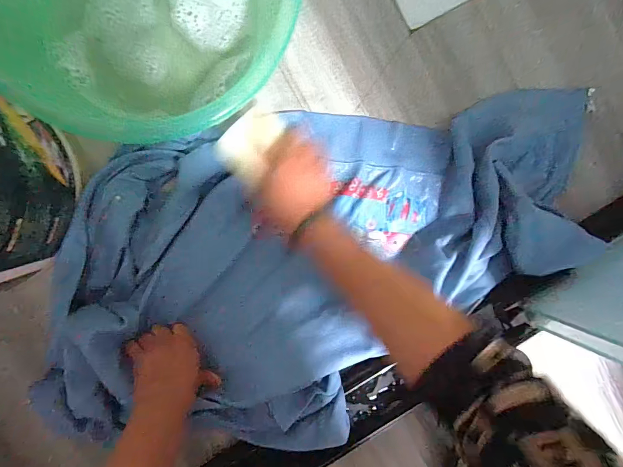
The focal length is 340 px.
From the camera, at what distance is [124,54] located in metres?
0.399

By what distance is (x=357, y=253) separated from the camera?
14.33 inches

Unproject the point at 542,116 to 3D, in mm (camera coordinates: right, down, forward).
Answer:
(327, -167, 510)

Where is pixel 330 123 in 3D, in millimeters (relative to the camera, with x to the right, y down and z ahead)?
(25, -153, 481)

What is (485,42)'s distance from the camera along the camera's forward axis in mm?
488

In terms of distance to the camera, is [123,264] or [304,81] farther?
[304,81]

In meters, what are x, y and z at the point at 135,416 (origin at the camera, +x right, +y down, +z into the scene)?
(-0.177, 0.184, 0.332)

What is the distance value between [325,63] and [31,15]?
342 millimetres

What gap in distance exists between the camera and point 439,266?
46.6 cm

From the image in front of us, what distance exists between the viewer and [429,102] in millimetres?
498

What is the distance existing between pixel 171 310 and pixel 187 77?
0.298m

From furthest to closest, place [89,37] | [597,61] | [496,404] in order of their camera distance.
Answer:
[597,61] > [89,37] > [496,404]

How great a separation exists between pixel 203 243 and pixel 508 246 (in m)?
0.417

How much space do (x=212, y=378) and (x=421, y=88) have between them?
495mm

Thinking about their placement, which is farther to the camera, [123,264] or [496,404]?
[123,264]

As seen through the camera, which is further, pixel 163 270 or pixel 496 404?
pixel 163 270

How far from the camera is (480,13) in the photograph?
1.585 ft

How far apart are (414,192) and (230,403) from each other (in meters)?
0.389

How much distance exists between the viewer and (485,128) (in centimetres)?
48.5

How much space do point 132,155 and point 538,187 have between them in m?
0.563

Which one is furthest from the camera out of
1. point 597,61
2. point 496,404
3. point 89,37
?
point 597,61

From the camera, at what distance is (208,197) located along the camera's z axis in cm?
43.7

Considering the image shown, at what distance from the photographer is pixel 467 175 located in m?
0.483
